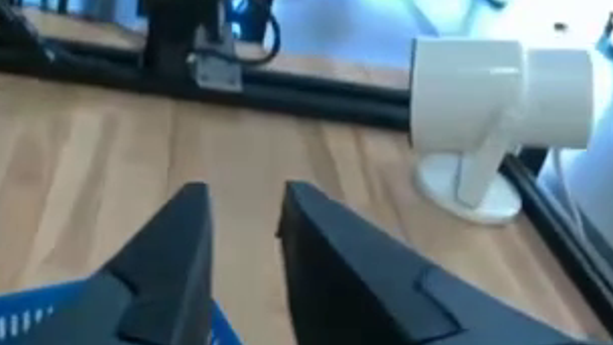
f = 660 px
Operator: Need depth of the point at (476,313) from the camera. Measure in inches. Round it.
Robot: about 3 inches
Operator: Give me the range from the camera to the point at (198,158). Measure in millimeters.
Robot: about 625 millimeters
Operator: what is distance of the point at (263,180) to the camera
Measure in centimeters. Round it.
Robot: about 62 centimeters
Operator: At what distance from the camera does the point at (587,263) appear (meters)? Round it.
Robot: about 0.62 meters
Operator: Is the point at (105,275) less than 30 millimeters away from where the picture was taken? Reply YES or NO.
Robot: NO
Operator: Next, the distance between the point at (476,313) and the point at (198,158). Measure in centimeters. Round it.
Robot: about 57 centimeters
